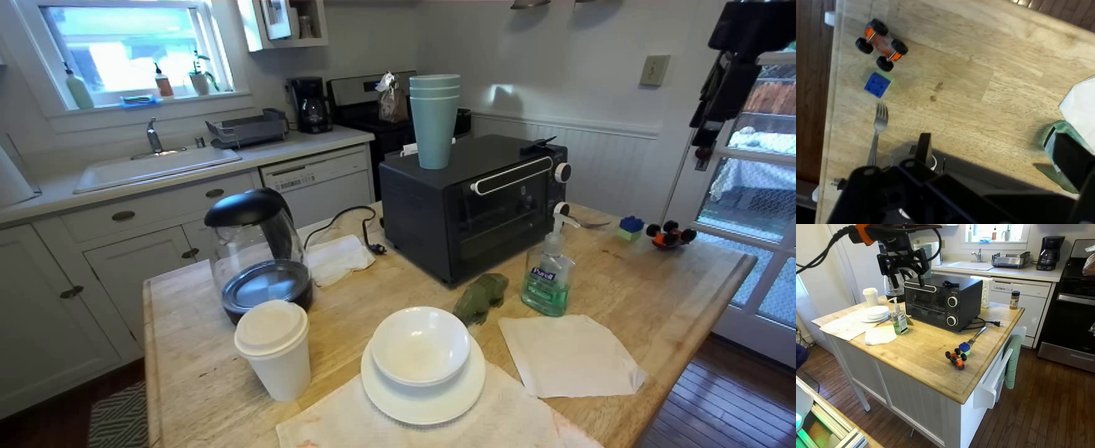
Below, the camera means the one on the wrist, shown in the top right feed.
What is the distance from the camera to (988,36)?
372 mm

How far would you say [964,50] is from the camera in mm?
385

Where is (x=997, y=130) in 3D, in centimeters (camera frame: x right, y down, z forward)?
(10.1, 3.5, 43.9)

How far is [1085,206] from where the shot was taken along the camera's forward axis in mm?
77

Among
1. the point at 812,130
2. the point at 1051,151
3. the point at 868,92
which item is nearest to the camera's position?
the point at 1051,151

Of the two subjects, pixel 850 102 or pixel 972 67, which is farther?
pixel 850 102

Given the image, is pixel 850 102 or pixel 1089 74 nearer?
pixel 1089 74

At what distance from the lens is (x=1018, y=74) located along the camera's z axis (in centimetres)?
39.2

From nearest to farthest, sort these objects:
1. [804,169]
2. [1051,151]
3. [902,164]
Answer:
1. [902,164]
2. [1051,151]
3. [804,169]

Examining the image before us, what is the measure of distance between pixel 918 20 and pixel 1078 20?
2.775 ft

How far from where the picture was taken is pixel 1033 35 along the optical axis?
36.5 centimetres

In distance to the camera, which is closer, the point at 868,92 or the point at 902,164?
the point at 902,164

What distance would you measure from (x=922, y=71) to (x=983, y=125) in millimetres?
152

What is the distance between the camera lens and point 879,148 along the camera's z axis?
488 millimetres

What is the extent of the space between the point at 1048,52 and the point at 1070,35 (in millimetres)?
40

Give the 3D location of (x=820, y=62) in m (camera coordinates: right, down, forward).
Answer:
(-0.703, -0.277, 1.301)

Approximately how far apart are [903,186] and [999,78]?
324 mm

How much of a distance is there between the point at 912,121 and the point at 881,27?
182 millimetres

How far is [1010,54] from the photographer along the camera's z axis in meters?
0.380

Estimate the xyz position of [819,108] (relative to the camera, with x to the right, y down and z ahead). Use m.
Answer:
(-0.776, -0.024, 1.424)

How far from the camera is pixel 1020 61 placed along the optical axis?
0.383 m

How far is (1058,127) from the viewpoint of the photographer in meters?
0.403

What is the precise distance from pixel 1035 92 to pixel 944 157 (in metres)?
0.211
